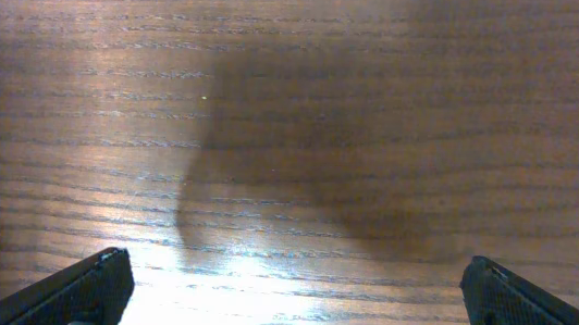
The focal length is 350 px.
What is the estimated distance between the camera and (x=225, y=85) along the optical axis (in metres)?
0.118

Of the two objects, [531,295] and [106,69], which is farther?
[106,69]

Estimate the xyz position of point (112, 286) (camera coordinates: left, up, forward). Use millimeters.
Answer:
(45, -31, 90)

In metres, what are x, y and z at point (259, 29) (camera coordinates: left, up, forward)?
(0.010, 0.044, 0.116)

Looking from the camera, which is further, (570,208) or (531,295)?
(570,208)

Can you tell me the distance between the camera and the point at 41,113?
0.122 m

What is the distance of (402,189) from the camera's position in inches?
4.58

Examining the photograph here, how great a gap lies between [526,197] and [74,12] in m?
0.164

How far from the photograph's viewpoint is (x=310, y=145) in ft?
0.385

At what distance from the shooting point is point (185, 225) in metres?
0.121

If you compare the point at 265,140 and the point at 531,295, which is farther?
the point at 265,140

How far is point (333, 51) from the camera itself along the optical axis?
11.5cm

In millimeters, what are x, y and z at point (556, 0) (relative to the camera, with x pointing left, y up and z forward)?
(-86, 52, 110)

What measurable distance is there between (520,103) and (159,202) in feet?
0.408

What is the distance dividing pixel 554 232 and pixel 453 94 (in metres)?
0.056

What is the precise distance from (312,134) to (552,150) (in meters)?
0.078

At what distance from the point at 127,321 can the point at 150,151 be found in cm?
6.0

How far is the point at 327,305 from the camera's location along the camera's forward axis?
0.120 meters

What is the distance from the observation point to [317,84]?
0.116 metres

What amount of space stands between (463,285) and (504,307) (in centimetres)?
2.0

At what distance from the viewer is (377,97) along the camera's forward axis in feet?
0.378
